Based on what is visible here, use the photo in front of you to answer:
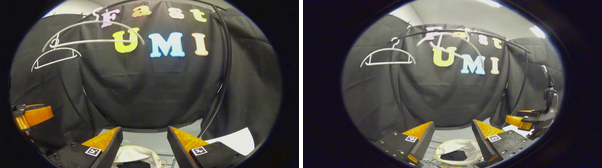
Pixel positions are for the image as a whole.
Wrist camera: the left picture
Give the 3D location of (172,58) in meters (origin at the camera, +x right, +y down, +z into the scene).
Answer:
(0.227, -0.291, 0.862)

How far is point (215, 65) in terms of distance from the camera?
79.3 cm

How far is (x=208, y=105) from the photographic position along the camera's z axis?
42.35 inches

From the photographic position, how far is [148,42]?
0.827m

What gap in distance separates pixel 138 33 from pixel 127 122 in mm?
1247

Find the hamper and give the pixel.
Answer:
(154, 156)

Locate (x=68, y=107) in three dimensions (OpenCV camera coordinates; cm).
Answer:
(-68.2, 20.1, 52.7)

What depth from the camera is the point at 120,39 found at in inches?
31.92

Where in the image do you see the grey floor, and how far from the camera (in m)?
(150, 141), 0.823 m

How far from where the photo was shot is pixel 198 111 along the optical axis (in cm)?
110.6

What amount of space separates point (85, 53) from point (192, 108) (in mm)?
1512

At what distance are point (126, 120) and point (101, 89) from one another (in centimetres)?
56.1

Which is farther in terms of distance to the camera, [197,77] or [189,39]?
[197,77]

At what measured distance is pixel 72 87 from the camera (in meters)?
0.767

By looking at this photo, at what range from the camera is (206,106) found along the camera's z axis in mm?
1078

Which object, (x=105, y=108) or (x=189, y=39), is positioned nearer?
(x=189, y=39)

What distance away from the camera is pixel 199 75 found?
894mm

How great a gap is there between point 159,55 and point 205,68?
0.515 meters

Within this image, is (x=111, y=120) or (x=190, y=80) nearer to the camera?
(x=190, y=80)

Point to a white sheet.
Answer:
(232, 141)
